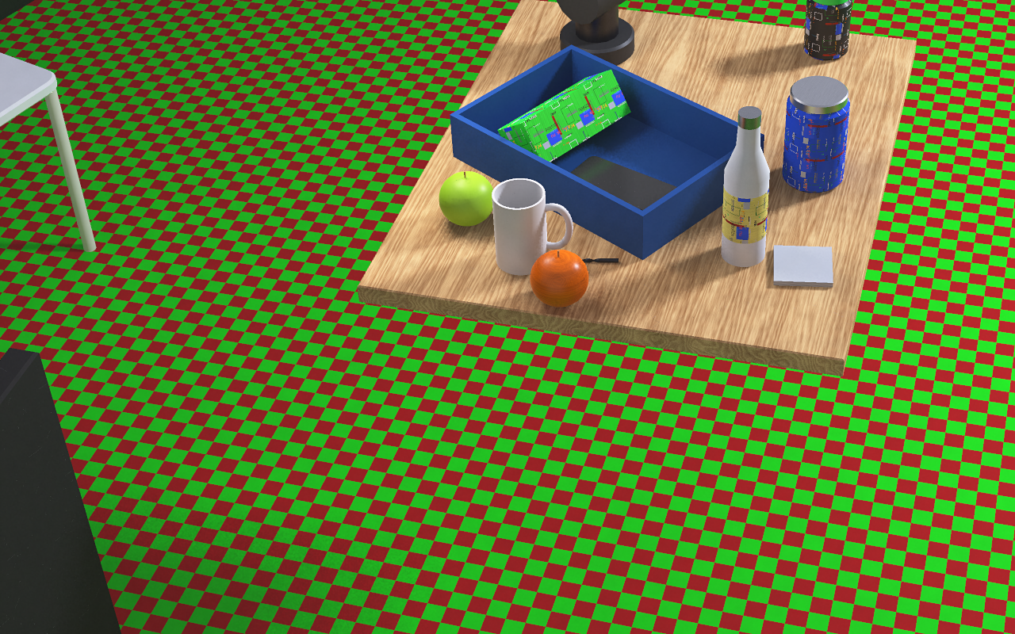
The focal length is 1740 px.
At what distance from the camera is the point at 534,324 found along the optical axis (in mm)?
2331

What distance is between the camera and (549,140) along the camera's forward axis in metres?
2.519

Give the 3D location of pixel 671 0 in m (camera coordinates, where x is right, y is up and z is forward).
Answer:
(0.447, 0.865, 4.745)

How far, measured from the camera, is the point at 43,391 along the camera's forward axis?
2205 mm

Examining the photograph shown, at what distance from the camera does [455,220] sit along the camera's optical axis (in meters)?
2.445

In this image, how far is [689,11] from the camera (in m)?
4.694

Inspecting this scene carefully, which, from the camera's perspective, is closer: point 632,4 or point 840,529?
point 840,529

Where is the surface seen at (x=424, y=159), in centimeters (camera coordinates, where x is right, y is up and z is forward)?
(-20.1, 38.2, 421.5)

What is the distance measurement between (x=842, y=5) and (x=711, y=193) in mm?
464

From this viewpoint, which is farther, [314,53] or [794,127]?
[314,53]

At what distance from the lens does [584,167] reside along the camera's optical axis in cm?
255.1

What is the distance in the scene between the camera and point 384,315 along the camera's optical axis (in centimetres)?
376.7

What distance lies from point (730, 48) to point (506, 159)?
510 mm

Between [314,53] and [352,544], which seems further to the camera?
[314,53]

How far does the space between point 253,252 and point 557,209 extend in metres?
1.748

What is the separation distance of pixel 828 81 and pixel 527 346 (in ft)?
4.414

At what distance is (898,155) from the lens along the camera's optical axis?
413.1cm
